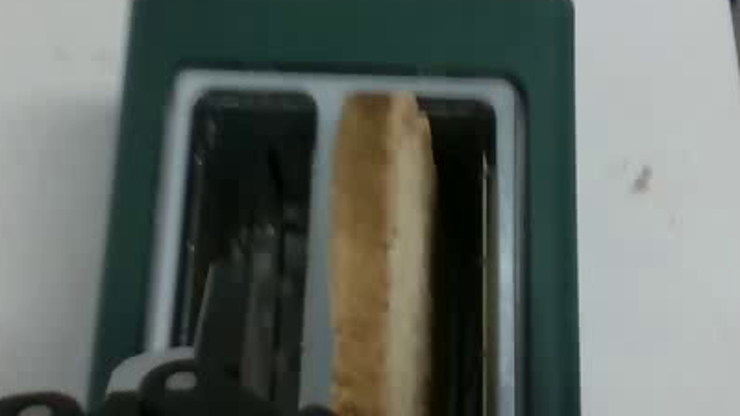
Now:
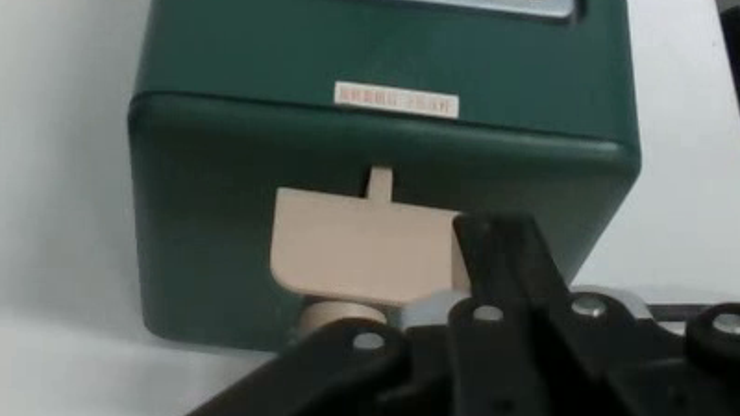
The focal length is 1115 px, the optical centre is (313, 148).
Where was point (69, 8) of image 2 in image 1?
[54, 298]
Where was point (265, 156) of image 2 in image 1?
out of view
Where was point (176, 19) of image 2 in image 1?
out of view
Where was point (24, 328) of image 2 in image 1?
out of view
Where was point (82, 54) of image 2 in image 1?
[69, 357]
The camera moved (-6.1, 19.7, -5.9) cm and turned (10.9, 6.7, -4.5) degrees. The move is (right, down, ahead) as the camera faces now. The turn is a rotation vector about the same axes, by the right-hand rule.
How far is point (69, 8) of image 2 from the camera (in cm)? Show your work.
Match in image 1: (54, 298)
Lens distortion: small
With the camera's turn undone = (54, 298) rotated by (-10.9, -6.7, 4.5) degrees = (-124, 504)
Shift in y = 504 - 8 = 496 px
Pixels from centre = 504 - 148 = 356 px
Depth = (focal length · move down - pixels from centre · move ahead) / shift = (1115 · 19.7 - 356 · (-5.9)) / 496 = (21965.5 - (-2100.4)) / 496 = 24065.9 / 496 = 48.5 cm
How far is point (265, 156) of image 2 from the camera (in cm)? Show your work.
Match in image 1: out of view, so can't triangulate
Depth ≈ 26.9 cm
